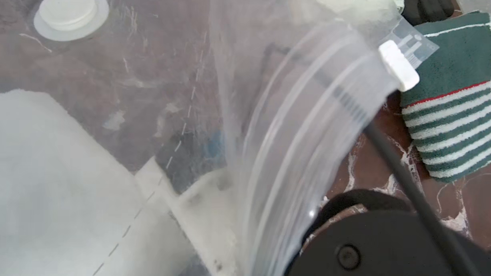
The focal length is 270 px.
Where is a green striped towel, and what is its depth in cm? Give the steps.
Position in the image: (453, 115)
Edge pixels: (445, 20), (460, 177)
Apparent size = √((460 − 445)² + (177 − 20)²) = 158 px
Actual size ≈ 18.4 cm
Depth = focal length × actual size / apparent size = 270 × 18.4 / 158 = 31.4 cm
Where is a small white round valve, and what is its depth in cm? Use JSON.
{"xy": [72, 15], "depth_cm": 24.3}
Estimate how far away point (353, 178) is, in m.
0.313
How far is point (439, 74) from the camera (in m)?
0.333
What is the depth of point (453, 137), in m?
0.328
